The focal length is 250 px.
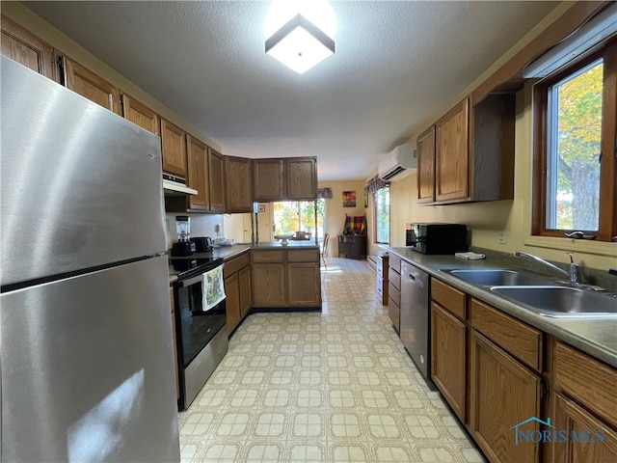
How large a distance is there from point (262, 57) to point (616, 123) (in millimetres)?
2064

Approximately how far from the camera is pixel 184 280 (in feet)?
5.60

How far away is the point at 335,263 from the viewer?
6.92m

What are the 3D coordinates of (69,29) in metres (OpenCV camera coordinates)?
(-1.46, -1.24, 1.51)

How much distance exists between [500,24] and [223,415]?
3062mm

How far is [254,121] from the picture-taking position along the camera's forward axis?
2.95m

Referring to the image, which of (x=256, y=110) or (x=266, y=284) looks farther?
(x=266, y=284)

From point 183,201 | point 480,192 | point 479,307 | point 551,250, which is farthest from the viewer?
point 183,201

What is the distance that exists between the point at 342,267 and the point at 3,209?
241 inches

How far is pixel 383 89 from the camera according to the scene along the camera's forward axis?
226 centimetres

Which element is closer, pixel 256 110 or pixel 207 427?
pixel 207 427

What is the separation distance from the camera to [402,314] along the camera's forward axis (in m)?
2.40

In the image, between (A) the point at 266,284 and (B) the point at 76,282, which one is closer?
(B) the point at 76,282

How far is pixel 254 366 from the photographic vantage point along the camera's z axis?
2.20 meters

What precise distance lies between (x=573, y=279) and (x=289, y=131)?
3074mm

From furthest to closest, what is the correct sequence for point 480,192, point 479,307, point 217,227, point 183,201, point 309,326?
point 217,227, point 309,326, point 183,201, point 480,192, point 479,307

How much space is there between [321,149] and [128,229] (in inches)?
146

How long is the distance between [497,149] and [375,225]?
4.83 meters

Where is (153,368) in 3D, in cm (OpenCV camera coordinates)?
(-65, 57, 103)

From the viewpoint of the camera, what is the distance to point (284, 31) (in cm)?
142

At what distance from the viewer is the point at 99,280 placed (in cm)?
79

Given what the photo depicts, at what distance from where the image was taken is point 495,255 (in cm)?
202

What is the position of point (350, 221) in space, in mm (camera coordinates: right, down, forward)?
(1331, -321, 7836)
